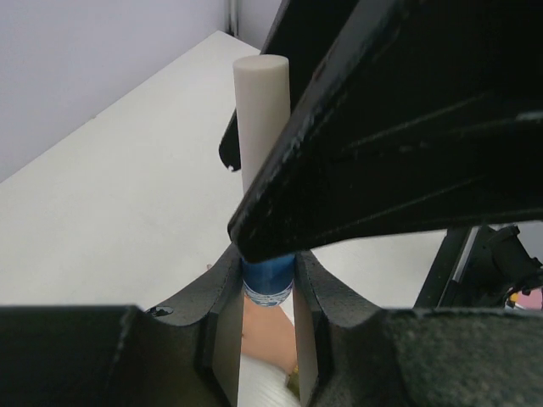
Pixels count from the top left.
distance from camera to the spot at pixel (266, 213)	8 cm
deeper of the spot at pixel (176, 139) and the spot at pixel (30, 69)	The spot at pixel (176, 139)
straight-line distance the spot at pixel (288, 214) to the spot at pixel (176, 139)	63 cm
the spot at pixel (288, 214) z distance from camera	8 cm
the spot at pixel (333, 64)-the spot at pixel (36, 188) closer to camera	The spot at pixel (333, 64)
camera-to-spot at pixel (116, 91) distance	68 cm
